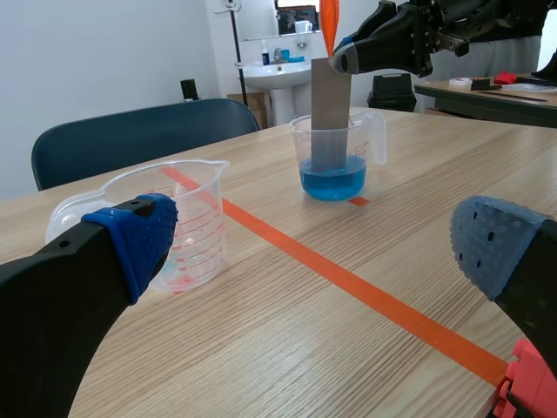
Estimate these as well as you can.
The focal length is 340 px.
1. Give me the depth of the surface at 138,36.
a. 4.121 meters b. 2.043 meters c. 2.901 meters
b
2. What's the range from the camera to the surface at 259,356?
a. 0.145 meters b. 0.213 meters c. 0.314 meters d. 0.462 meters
b
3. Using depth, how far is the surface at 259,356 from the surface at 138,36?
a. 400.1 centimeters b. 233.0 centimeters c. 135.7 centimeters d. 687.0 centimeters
b
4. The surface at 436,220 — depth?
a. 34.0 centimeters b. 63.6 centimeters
a
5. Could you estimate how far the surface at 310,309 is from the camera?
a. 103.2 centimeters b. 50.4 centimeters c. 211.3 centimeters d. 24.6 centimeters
d
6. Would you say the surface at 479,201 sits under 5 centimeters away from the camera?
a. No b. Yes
a
